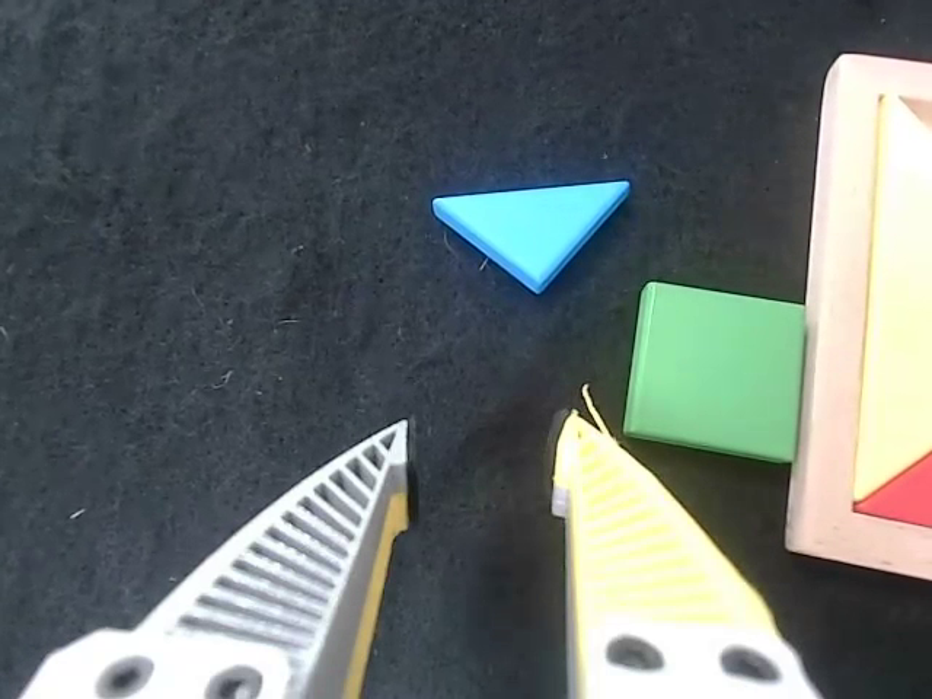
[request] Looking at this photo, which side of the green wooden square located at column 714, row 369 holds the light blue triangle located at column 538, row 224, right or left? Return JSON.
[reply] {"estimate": "left"}
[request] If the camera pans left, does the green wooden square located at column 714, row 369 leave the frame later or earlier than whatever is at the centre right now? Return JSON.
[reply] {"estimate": "earlier"}
